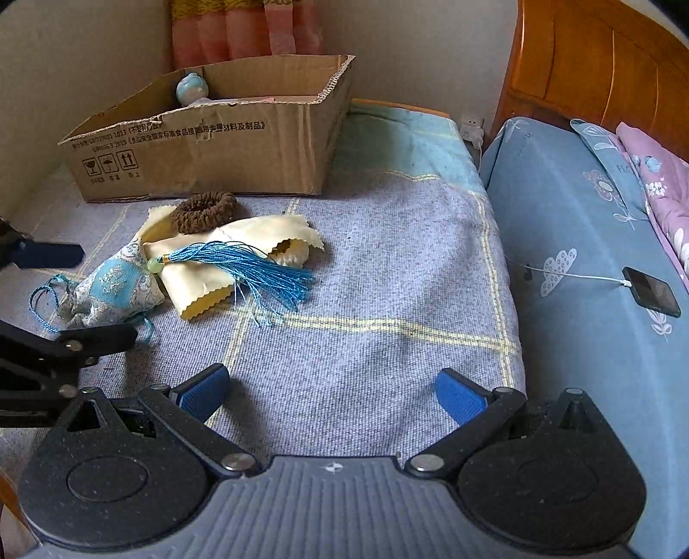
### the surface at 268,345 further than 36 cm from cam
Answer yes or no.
no

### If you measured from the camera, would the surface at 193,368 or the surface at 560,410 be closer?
the surface at 560,410

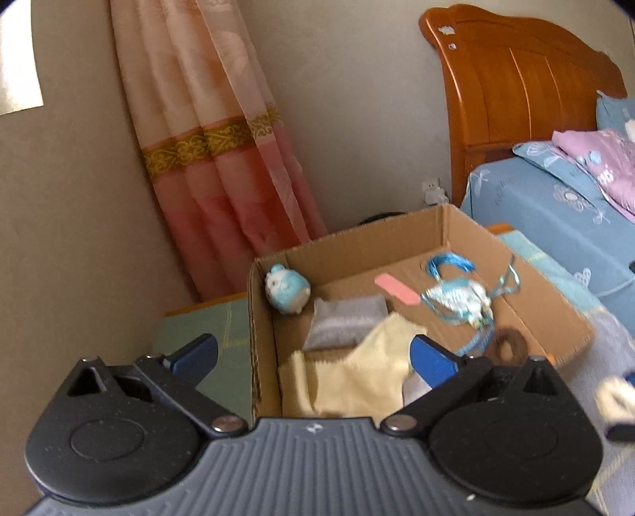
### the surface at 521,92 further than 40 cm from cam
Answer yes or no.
yes

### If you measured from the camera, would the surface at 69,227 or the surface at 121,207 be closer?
the surface at 69,227

